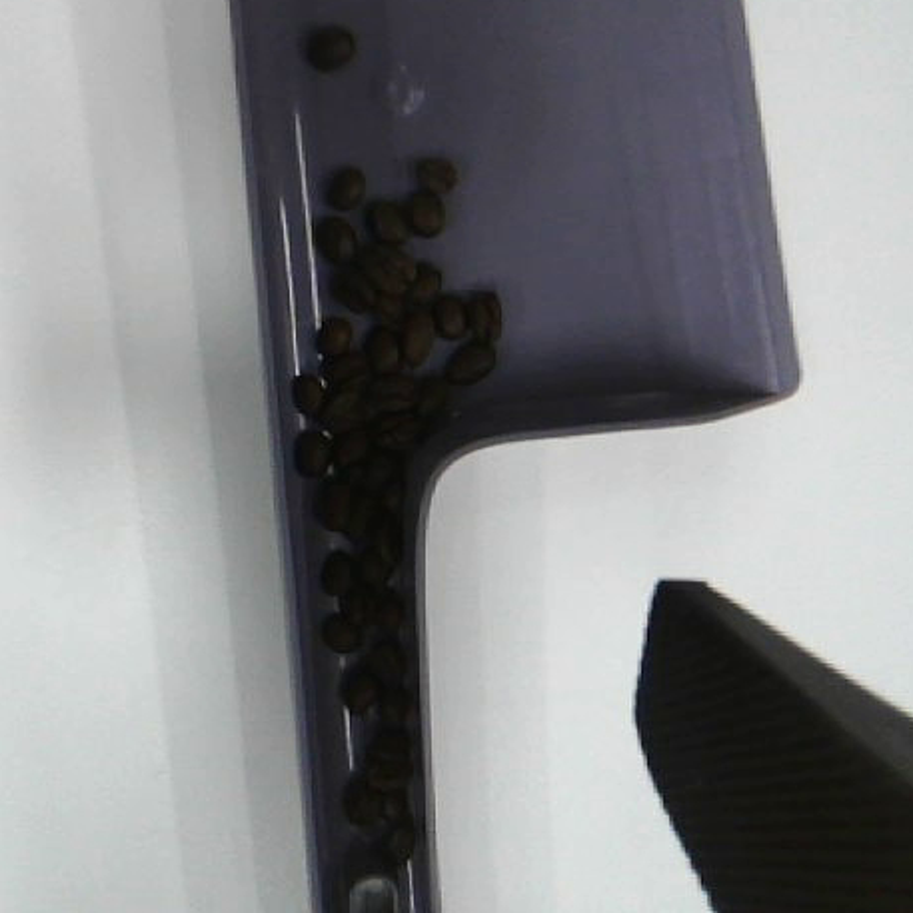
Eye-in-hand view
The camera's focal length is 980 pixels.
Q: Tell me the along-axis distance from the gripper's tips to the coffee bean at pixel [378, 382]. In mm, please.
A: That'd be 125mm.
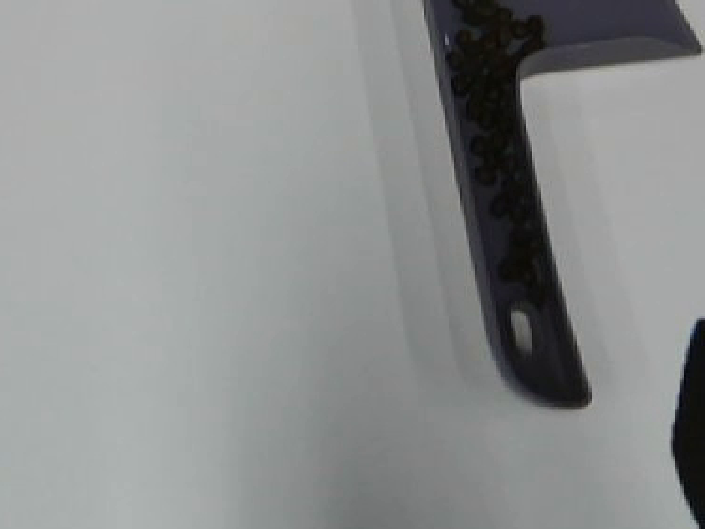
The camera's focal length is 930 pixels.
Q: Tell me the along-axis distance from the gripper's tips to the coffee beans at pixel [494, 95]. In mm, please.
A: That'd be 271mm.
